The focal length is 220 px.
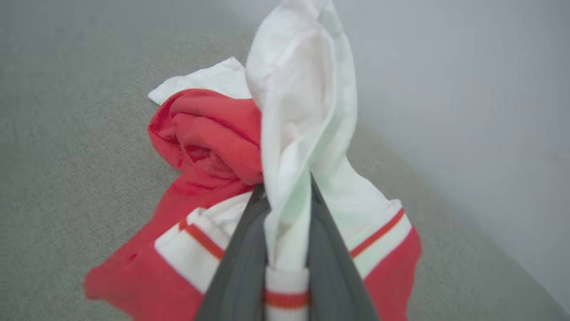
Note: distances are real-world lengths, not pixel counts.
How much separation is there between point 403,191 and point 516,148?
0.838 ft

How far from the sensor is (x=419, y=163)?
0.482 metres

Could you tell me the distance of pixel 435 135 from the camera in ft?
1.408

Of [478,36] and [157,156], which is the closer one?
[157,156]

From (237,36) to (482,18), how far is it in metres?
0.373

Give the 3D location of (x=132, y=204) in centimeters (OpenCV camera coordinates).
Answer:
(-12.8, 4.0, 18.1)

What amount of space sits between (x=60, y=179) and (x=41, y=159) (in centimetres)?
3.0

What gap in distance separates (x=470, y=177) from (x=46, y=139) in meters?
0.641

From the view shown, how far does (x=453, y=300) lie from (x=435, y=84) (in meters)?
0.341

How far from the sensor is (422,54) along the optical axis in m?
0.374

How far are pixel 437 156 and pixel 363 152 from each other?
0.863 ft

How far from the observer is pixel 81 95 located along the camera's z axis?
222 mm

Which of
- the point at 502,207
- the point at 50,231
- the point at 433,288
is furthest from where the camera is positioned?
the point at 502,207

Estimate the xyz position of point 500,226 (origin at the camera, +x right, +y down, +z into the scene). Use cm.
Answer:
(45.0, 14.3, 42.9)

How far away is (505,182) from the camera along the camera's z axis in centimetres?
38.4

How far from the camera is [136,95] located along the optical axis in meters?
0.238

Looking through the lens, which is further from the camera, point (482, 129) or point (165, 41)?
point (482, 129)

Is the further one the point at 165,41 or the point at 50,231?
the point at 165,41

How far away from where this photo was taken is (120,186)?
0.187 m

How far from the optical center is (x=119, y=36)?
281mm

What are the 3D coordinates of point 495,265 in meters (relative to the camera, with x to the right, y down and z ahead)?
(0.272, 0.139, 0.264)

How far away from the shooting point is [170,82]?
0.253m

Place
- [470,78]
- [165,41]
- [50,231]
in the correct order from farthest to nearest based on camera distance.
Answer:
[470,78], [165,41], [50,231]
